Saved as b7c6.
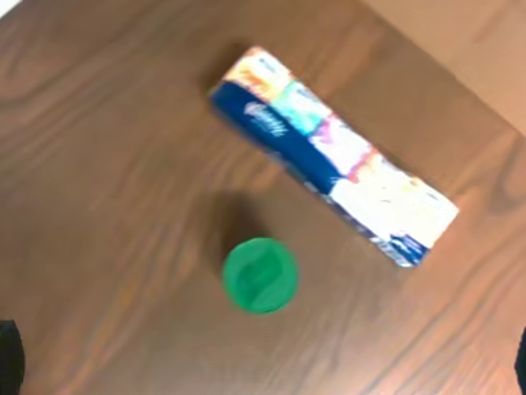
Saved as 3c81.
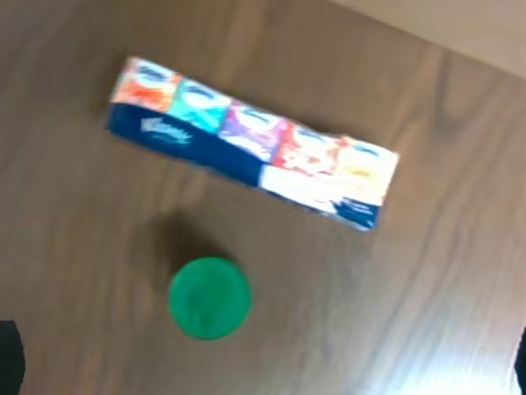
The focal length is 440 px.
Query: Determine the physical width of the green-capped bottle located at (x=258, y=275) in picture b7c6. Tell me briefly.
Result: 6.7 cm, roughly.
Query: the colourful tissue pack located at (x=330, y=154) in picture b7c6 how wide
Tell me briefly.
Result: 7.3 cm
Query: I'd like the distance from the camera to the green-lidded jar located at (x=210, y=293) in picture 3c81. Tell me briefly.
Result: Somewhere near 35.3 cm.
